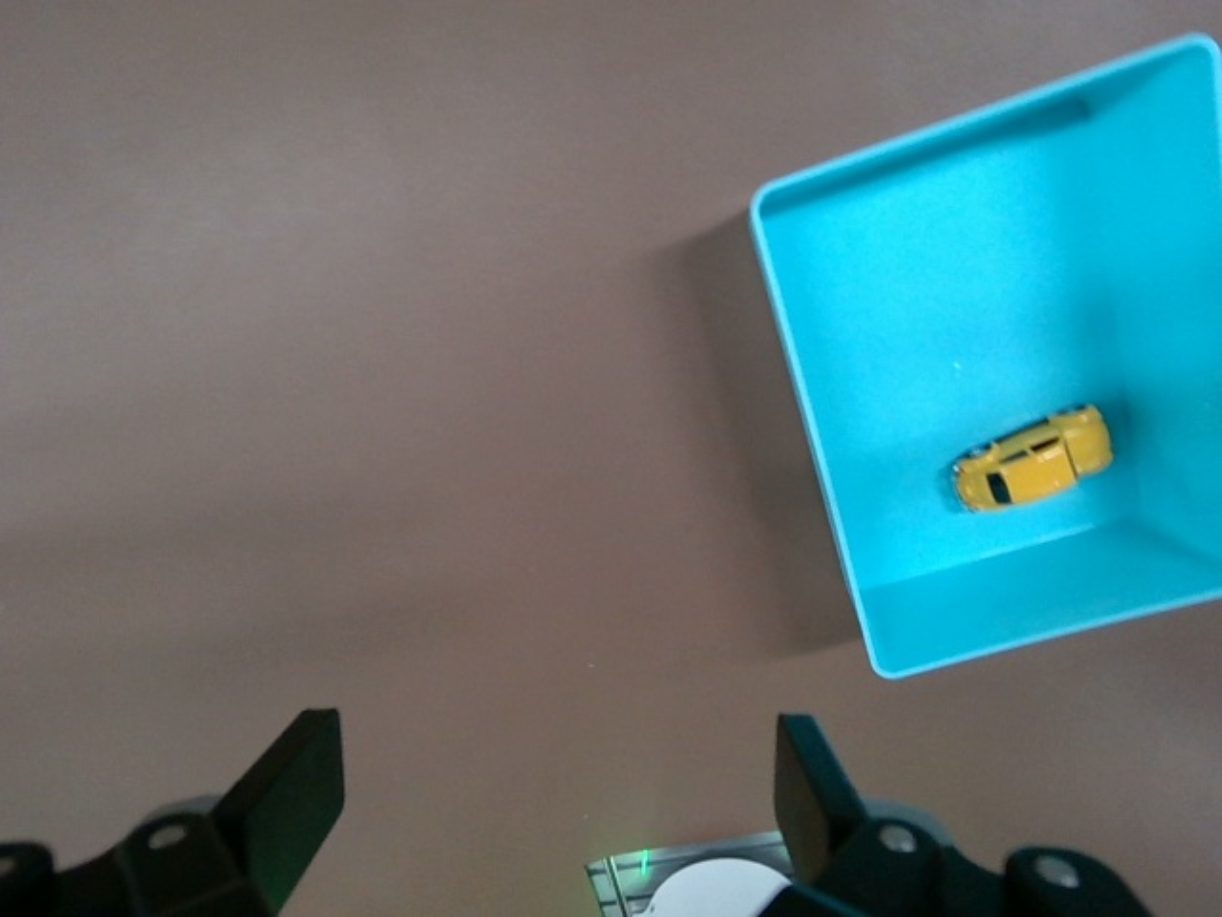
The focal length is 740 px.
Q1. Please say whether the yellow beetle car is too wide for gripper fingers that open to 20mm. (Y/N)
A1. Y

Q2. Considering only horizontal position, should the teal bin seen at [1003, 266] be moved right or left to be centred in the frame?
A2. left

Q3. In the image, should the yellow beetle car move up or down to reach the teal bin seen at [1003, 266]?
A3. up

